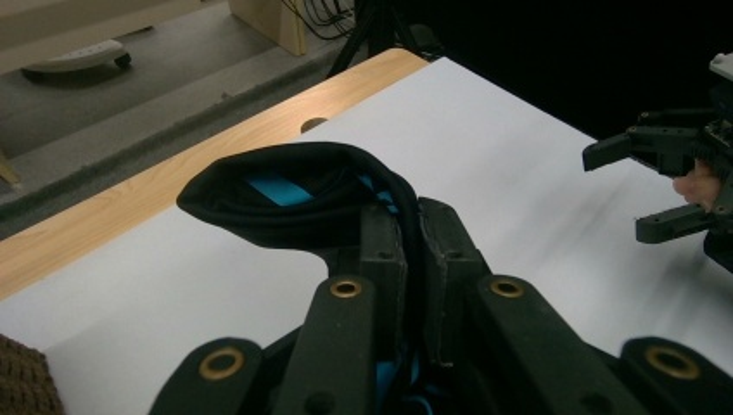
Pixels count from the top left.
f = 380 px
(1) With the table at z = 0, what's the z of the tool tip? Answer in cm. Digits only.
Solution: 23.8
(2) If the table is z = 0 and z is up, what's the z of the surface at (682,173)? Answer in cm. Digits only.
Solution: 10.9
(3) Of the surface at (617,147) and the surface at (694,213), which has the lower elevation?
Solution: surface at (617,147)
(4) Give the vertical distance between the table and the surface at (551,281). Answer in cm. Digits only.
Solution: 0.0
